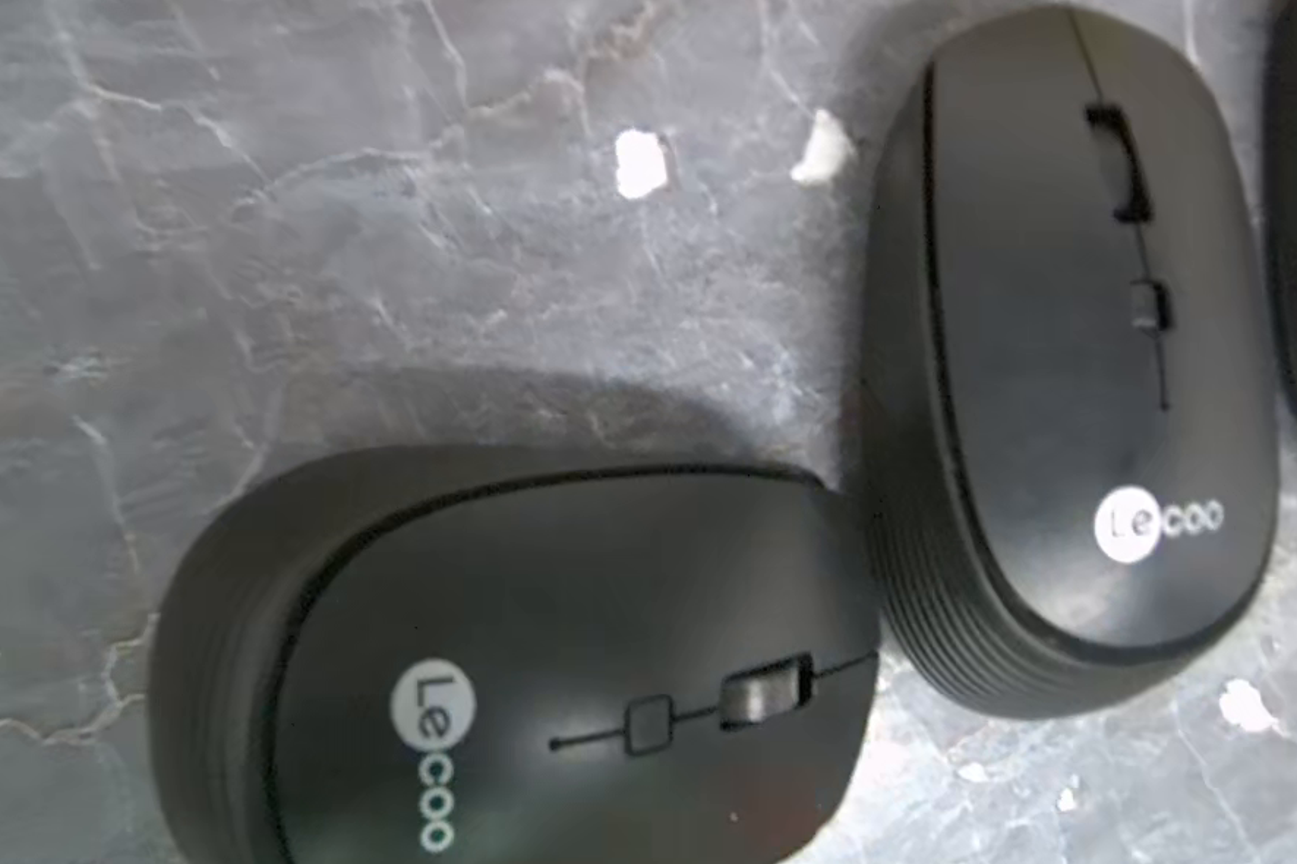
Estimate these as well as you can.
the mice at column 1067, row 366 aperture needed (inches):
2.3
